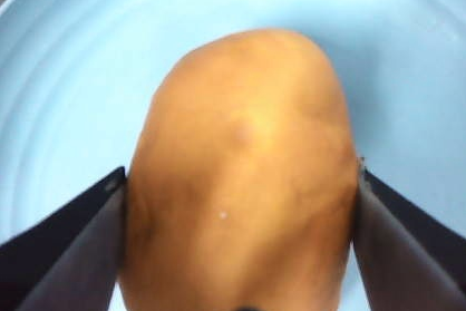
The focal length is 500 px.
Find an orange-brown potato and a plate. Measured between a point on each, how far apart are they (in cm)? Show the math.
Orange-brown potato: at (244, 169), depth ≈ 9.9 cm
Plate: at (465, 83), depth ≈ 16.2 cm
Offset in the image plane ≈ 7.4 cm
Depth offset = 16.2 − 9.9 = 6.3 cm
Total distance = √(offset in the image plane² + depth offset²) = √(7.4² + 6.3²) = 9.7 cm
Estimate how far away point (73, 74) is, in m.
0.17
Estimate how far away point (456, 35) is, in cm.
16.3
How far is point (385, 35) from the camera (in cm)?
16.8
